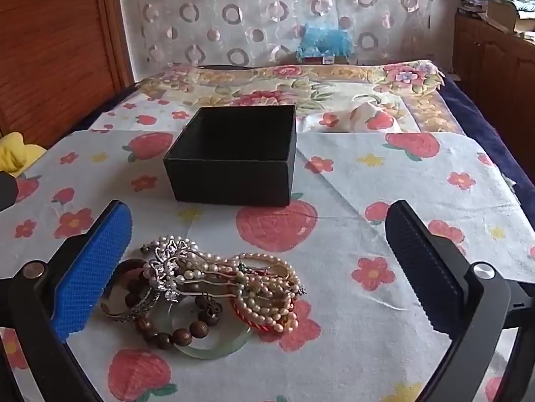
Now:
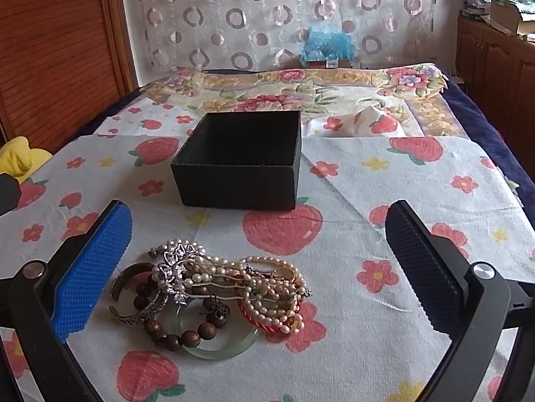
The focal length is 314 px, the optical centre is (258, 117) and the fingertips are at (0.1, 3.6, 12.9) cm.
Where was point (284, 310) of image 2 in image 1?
[278, 308]
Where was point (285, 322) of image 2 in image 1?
[279, 321]
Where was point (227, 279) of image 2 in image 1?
[220, 276]
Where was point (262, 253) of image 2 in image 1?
[256, 250]
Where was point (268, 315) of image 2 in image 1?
[261, 313]
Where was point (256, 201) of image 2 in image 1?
[249, 197]
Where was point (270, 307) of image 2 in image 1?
[263, 305]
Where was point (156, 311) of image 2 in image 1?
[147, 309]
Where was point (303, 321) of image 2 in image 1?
[296, 320]
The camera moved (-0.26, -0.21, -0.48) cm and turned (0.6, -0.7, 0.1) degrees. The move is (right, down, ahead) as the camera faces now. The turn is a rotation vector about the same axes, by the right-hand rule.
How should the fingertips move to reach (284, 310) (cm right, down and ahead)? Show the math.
In image 1: (278, 308)
Lens distortion: too large to triangulate
Depth: about 20.0 cm
Right of the camera: about 1.9 cm
Down from the camera: about 14.3 cm
Offset = (right, down, depth) - fingertips = (1.9, 14.3, 20.0) - (0.1, 3.6, 12.9) = (1.8, 10.7, 7.1) cm
Between the fingers? no
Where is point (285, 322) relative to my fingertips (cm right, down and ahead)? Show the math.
In image 1: (279, 321)
Lens distortion: too large to triangulate
Depth: about 19.4 cm
Right of the camera: about 2.0 cm
Down from the camera: about 15.1 cm
Offset = (right, down, depth) - fingertips = (2.0, 15.1, 19.4) - (0.1, 3.6, 12.9) = (1.9, 11.5, 6.5) cm
Between the fingers? no
